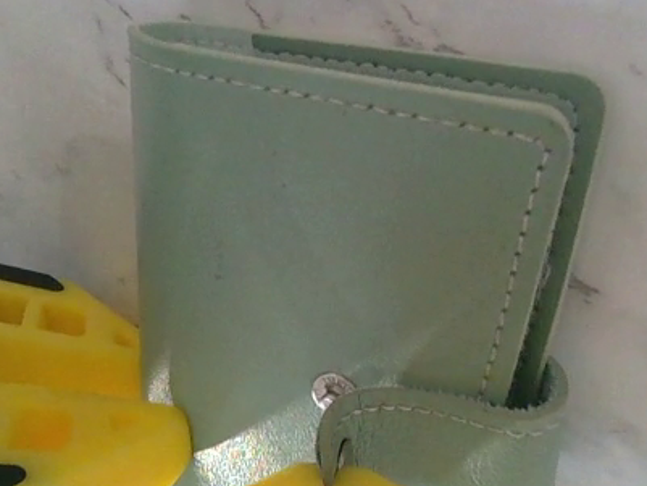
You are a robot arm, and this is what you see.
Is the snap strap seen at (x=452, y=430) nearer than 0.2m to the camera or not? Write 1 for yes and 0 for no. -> 1
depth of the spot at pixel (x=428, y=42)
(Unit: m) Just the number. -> 0.095
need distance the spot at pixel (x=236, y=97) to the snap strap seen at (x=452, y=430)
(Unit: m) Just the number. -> 0.060
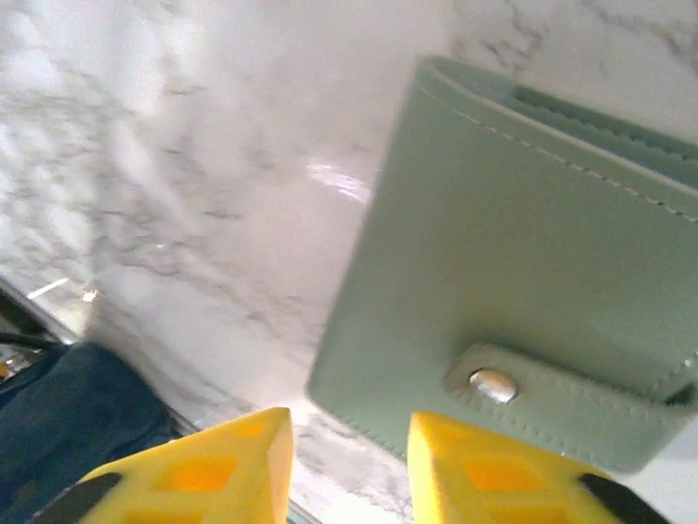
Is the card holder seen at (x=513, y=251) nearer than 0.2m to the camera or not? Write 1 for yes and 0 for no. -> 1
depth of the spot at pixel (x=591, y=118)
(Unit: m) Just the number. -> 0.081
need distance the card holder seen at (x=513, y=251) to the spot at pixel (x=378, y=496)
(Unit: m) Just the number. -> 0.135
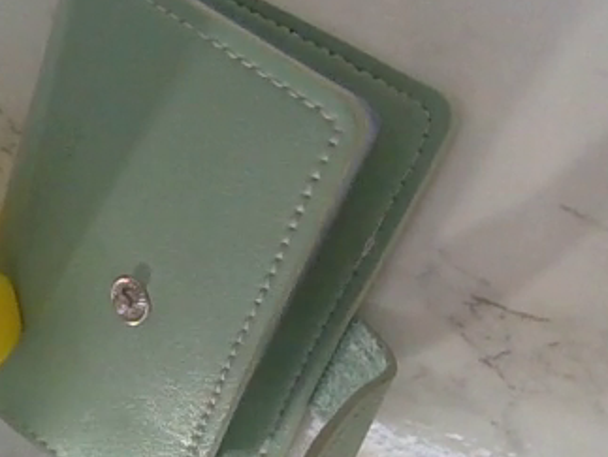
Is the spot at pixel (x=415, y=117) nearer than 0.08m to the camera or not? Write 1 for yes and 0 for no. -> 0
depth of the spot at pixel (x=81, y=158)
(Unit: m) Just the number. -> 0.131
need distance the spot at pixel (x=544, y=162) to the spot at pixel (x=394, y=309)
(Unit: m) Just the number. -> 0.036
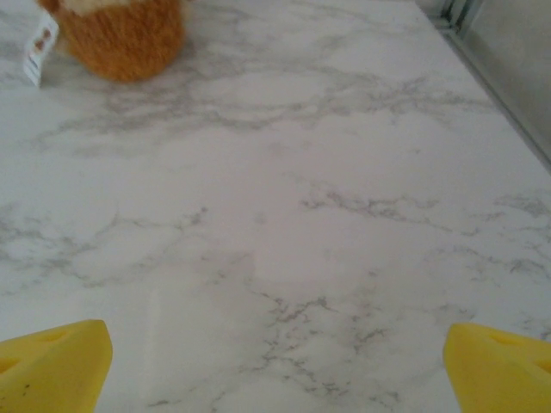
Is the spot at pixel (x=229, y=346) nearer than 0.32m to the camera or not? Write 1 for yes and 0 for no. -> 1
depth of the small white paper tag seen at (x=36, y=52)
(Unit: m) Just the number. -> 0.270
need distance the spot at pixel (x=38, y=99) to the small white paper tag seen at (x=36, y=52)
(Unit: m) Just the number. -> 0.038
